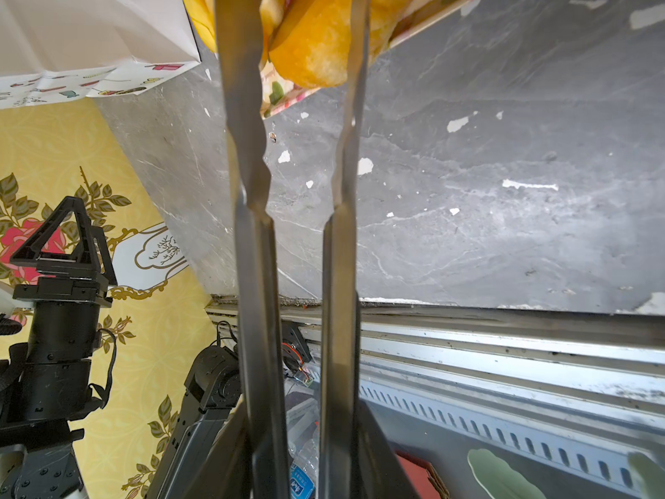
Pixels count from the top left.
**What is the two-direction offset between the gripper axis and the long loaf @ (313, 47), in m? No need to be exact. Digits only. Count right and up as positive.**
[0.01, 0.11]

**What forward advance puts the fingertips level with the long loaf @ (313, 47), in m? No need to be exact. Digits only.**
0.12

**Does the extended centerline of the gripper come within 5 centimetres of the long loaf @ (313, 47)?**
no

